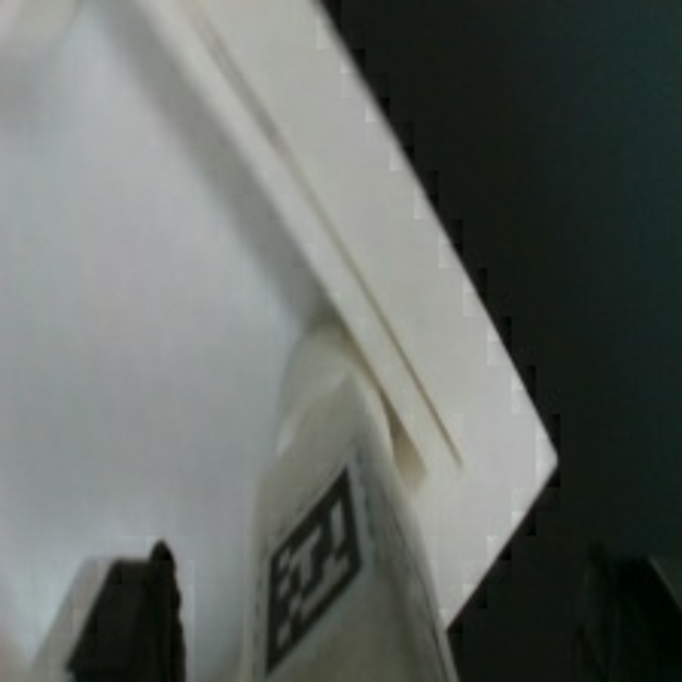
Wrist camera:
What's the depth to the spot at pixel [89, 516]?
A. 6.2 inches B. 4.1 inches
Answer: A.
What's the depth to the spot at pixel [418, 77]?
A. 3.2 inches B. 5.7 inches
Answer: B.
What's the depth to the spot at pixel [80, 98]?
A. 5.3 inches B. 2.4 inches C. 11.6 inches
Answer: A.
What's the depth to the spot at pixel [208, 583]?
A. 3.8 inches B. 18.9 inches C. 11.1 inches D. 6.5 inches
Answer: D.
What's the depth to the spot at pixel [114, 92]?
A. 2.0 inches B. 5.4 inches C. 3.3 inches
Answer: B.
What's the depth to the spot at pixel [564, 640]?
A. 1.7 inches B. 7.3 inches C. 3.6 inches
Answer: B.
